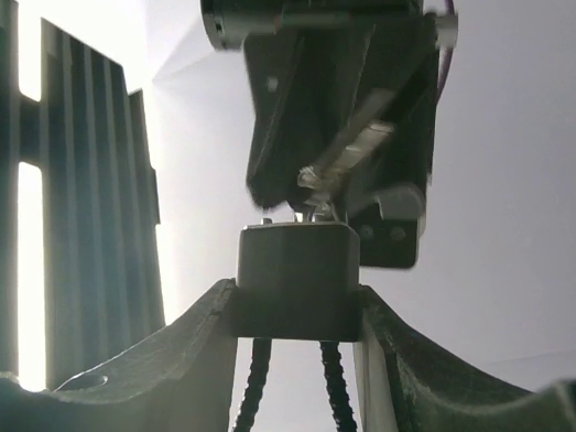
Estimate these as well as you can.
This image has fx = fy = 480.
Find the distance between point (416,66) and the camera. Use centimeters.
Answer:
16.2 cm
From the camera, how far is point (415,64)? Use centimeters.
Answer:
16.0 cm
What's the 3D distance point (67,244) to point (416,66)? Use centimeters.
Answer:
239.7 cm
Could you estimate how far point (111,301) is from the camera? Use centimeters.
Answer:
240.7 cm
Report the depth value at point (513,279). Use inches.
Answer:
28.0 in
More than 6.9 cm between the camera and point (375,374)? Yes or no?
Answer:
yes
